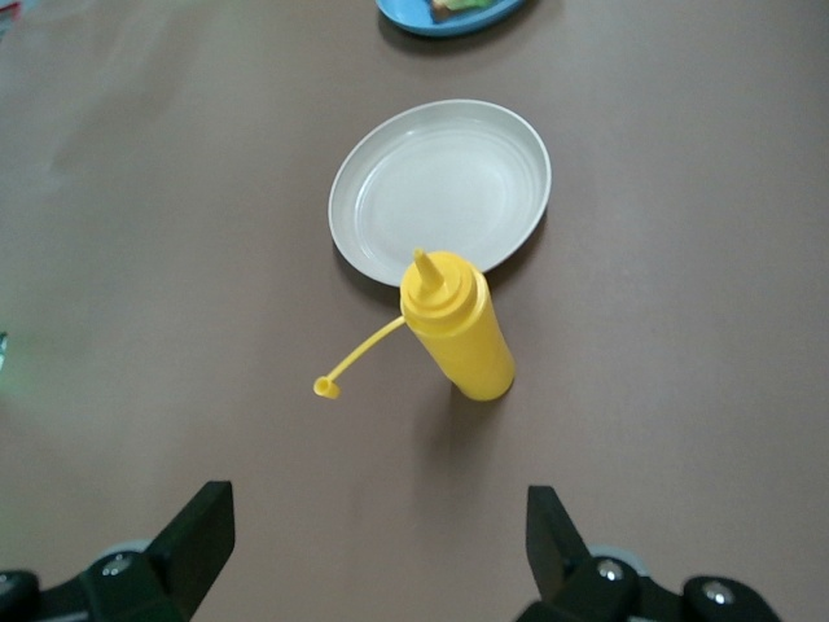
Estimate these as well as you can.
side shift to align with the plate at (454, 175): 0.047 m right
side shift to align with the mustard bottle at (447, 307): 0.026 m right
EE vertical move in image to aim at the plate at (454, 175): up
up/down move to align with the mustard bottle at (447, 307) (tool frame): 0.052 m up
camera depth of the mustard bottle at (447, 307): 0.247 m
jaw tips to the plate at (454, 175) forward along the tool axis: 0.312 m
